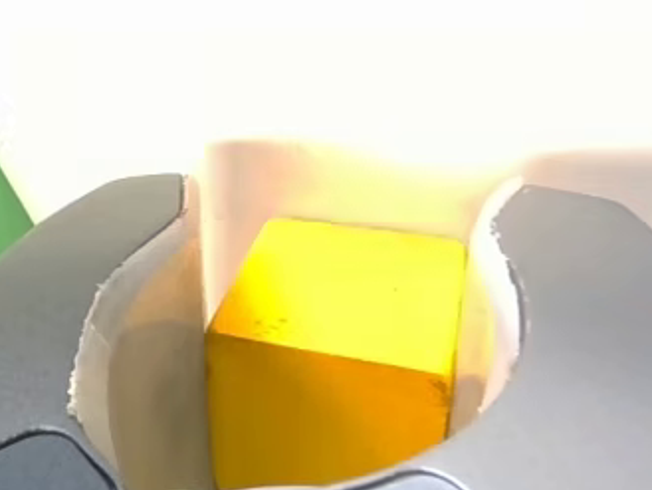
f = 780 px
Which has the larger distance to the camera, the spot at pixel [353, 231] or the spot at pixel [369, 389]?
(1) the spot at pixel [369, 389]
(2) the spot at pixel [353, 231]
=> 2
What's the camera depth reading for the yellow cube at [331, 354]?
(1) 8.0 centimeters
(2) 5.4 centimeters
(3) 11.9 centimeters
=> 3
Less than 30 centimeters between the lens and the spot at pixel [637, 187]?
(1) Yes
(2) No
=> 1
